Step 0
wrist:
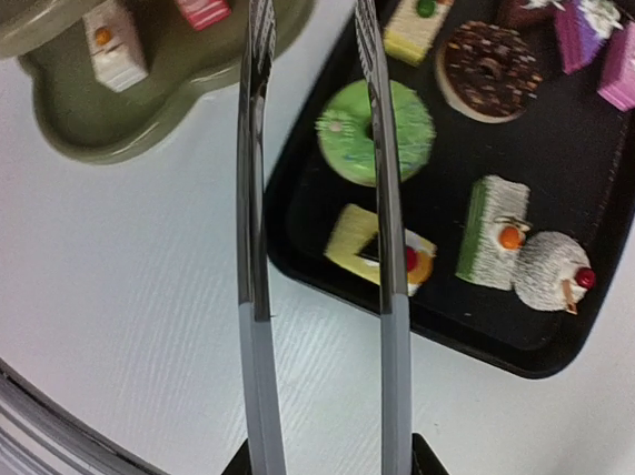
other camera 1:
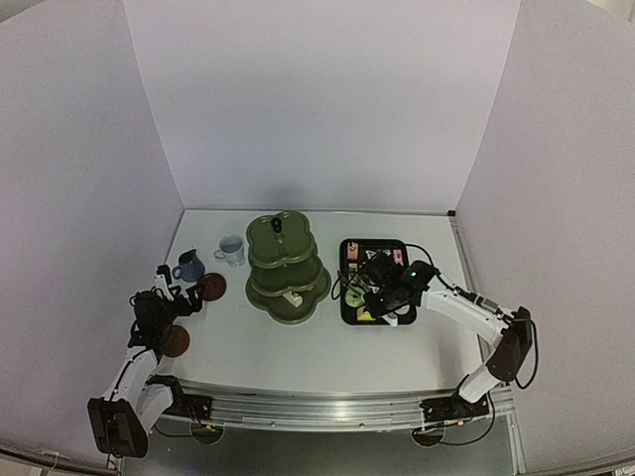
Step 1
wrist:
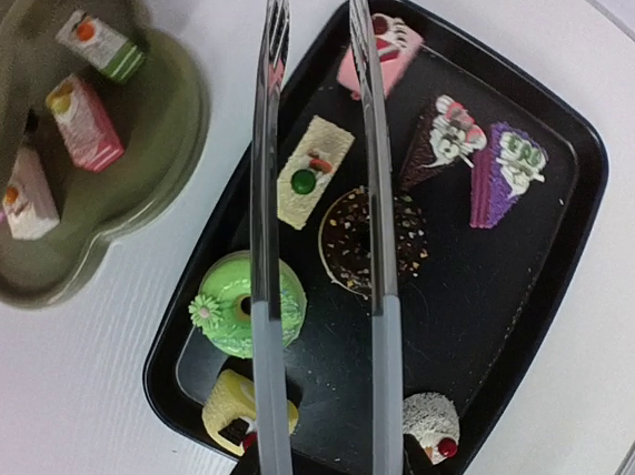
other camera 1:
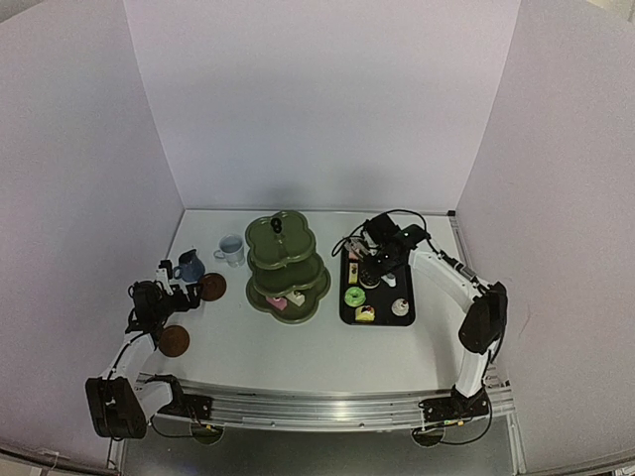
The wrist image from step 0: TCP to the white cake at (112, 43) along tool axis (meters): 0.179
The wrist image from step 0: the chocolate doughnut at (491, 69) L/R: right
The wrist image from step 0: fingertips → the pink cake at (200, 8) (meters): 0.263
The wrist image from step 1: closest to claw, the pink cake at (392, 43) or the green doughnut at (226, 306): green doughnut
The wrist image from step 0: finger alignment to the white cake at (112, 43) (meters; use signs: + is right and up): -0.145, 0.130
